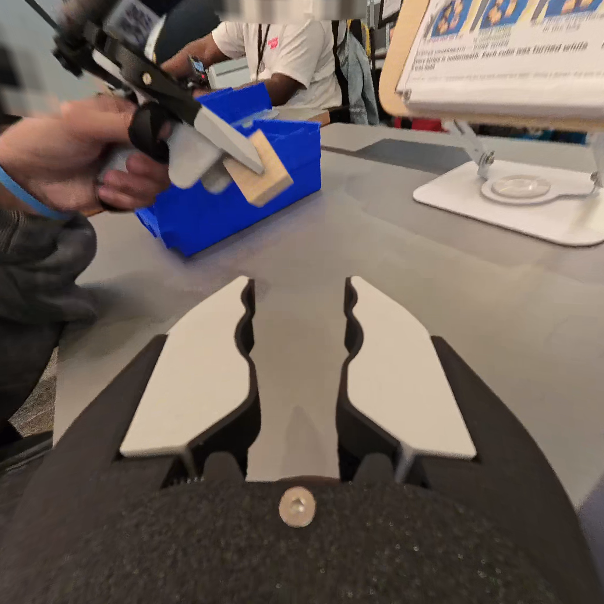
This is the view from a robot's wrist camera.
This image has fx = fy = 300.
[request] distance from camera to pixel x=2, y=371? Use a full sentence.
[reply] From the lens, pixel x=2, y=371 is about 322 mm away.
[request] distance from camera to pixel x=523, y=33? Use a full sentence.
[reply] From the lens, pixel x=523, y=33 is about 255 mm away.
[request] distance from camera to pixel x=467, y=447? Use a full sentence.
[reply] From the lens, pixel x=467, y=447 is about 62 mm away.
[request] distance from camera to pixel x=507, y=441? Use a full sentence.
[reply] From the lens, pixel x=507, y=441 is about 63 mm away.
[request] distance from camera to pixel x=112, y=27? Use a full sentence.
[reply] From the lens, pixel x=112, y=27 is about 222 mm away.
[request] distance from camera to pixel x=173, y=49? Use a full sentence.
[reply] From the lens, pixel x=173, y=49 is about 2887 mm away.
